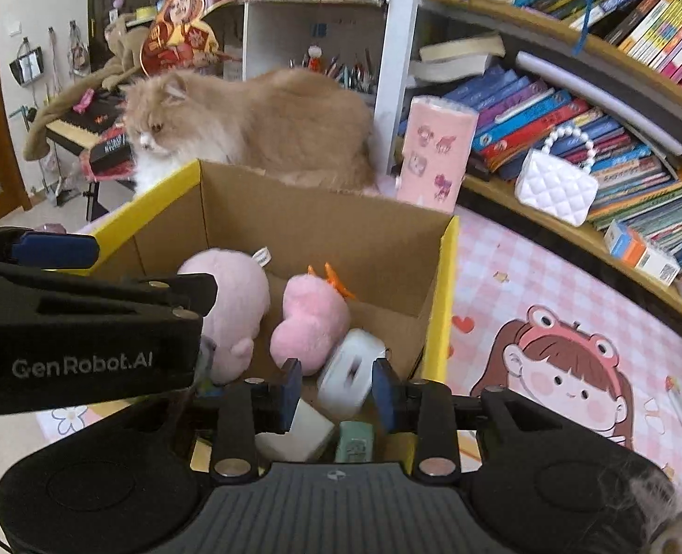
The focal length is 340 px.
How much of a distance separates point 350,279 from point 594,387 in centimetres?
28.6

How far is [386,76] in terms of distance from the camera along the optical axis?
48.2 cm

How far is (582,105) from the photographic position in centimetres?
39.9

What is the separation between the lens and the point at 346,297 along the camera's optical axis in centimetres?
33.4

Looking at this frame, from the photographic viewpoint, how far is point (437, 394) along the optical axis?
0.286 ft

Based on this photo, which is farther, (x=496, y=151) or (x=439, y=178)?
(x=496, y=151)

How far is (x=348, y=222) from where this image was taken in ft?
0.94

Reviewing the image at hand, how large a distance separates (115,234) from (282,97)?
34.0 cm

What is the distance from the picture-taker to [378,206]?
27.1cm

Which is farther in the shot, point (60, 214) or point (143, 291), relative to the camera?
point (60, 214)

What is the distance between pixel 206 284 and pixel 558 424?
12.3cm

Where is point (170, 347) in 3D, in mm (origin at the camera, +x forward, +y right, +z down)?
(68, -37, 15)

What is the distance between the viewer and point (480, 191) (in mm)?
513

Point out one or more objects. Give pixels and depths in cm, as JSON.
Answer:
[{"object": "white toy", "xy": [350, 375], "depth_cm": 23.2}]

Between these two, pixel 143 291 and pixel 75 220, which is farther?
pixel 75 220

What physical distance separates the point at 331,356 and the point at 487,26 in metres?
0.57

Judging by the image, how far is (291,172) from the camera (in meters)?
0.47

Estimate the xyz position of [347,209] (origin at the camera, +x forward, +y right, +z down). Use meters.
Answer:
(0.280, 0.005, -0.055)
